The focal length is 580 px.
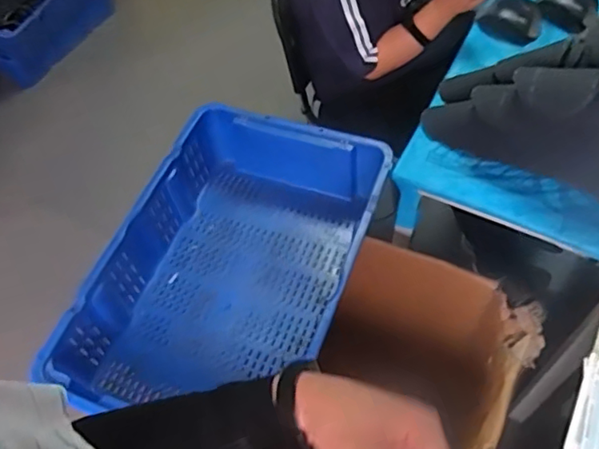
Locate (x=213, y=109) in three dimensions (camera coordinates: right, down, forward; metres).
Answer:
(-0.187, -0.253, 1.259)

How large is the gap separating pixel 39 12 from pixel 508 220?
210.6 centimetres

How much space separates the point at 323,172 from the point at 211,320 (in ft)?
1.313

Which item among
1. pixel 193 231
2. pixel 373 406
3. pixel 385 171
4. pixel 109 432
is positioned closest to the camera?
pixel 373 406

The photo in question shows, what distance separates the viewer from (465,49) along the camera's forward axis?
140.1cm

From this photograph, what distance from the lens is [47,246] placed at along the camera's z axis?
2.154m

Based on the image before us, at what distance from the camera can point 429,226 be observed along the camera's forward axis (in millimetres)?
1952

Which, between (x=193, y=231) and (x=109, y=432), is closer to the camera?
(x=109, y=432)

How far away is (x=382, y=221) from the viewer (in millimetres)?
1730

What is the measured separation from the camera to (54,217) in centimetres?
226.5

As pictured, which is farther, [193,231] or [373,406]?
[193,231]

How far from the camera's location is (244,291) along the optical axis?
1201mm

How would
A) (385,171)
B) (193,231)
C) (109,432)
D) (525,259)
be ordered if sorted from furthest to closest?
(525,259) → (193,231) → (385,171) → (109,432)

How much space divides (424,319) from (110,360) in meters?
0.652

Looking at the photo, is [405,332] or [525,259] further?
[525,259]

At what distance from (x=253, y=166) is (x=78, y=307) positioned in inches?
19.79

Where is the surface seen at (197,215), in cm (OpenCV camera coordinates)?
(-23.1, -2.1, 130.7)

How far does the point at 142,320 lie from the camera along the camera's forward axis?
3.885 feet

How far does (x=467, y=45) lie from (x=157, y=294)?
932 millimetres

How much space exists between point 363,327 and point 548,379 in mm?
485

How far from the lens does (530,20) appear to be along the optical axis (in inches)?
54.01

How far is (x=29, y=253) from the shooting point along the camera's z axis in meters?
2.128

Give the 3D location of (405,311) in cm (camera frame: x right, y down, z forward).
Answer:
(22.8, 19.0, 126.1)
